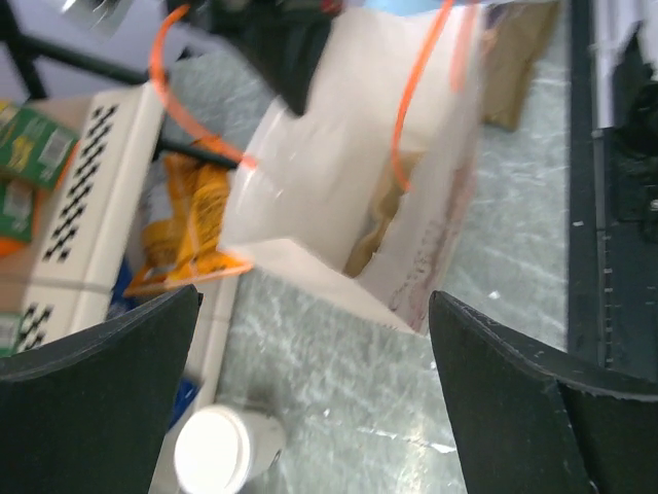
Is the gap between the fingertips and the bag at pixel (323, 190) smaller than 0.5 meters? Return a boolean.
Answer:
True
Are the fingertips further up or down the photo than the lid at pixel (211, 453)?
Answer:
Up
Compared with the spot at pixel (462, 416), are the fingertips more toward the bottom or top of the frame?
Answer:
Top
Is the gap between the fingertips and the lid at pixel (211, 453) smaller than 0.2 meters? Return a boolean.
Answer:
False
